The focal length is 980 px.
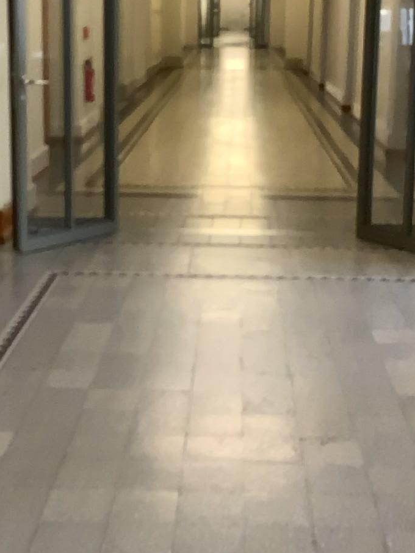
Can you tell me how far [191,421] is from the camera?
12.0ft

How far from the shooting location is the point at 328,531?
2.93 meters

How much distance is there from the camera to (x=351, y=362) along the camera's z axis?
4.25 metres

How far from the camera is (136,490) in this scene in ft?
10.4

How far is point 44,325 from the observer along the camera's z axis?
466cm

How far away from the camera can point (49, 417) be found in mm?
3684

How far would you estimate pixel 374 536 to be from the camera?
9.56ft

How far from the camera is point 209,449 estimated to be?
3448mm

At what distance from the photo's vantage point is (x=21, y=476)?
3.24 m
